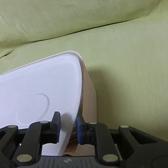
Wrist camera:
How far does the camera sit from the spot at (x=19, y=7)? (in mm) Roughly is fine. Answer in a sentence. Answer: The range from the camera to the spot at (x=19, y=7) is 505 mm.
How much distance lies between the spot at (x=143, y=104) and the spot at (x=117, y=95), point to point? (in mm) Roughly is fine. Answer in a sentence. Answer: A straight line from the spot at (x=143, y=104) to the spot at (x=117, y=95) would be 67 mm long.
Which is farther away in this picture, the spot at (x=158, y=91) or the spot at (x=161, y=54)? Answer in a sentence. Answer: Of the two, the spot at (x=158, y=91) and the spot at (x=161, y=54), the farther is the spot at (x=161, y=54).
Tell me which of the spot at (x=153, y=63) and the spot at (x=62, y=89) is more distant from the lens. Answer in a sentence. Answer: Between the spot at (x=62, y=89) and the spot at (x=153, y=63), the one that lies farther from the camera is the spot at (x=153, y=63).
